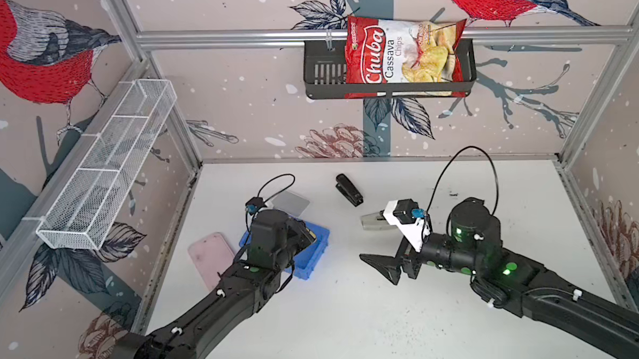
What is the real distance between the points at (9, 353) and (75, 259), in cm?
19.3
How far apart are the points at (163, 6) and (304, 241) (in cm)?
64.1
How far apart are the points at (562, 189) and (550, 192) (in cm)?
3.5
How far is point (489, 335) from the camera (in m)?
0.882
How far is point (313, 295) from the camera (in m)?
0.991
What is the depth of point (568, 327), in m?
0.514
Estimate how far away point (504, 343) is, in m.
0.860
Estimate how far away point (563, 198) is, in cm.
114.8
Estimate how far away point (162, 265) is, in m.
1.057
